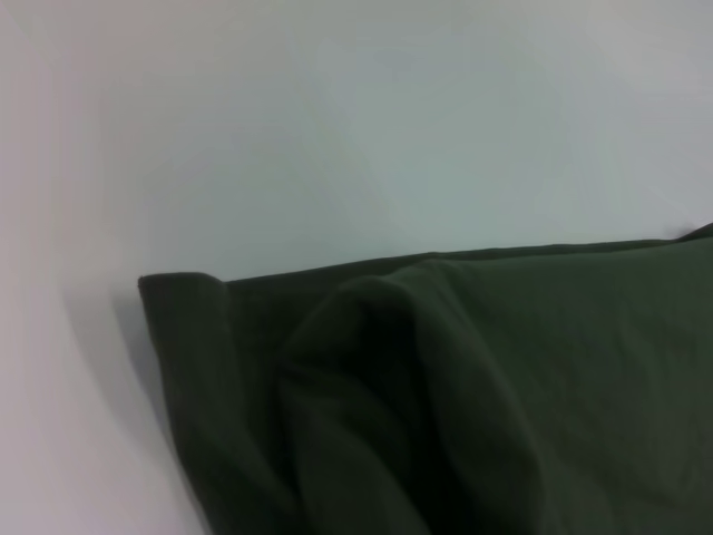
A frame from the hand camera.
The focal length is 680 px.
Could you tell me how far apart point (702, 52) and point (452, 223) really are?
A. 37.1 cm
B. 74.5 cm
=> A
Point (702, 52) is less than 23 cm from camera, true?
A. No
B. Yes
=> A
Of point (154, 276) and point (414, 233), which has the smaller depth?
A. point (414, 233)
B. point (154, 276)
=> B
